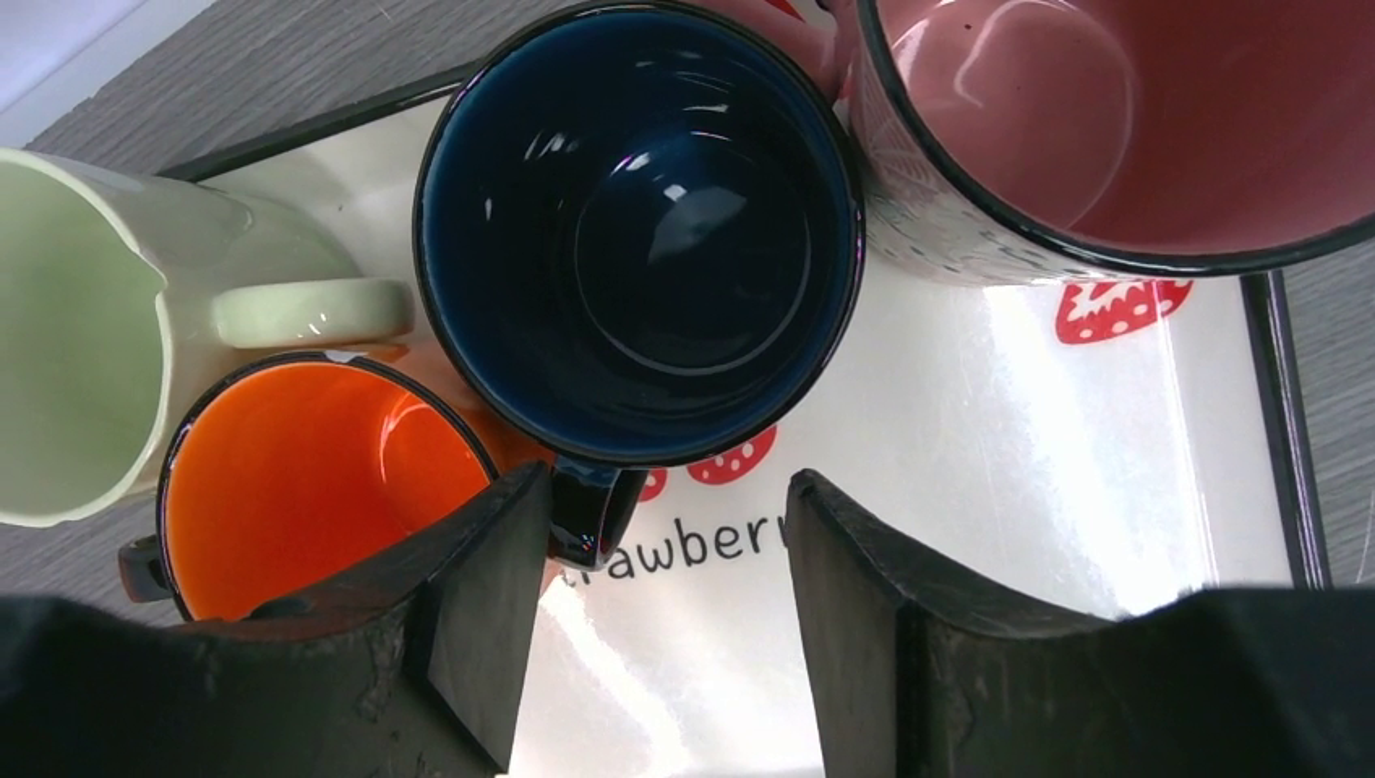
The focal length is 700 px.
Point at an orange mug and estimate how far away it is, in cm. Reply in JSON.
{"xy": [336, 446], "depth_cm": 21.0}
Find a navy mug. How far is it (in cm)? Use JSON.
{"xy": [642, 198], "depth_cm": 19.4}
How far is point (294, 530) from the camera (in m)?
0.197
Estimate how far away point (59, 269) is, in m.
0.192
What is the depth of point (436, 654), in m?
0.080
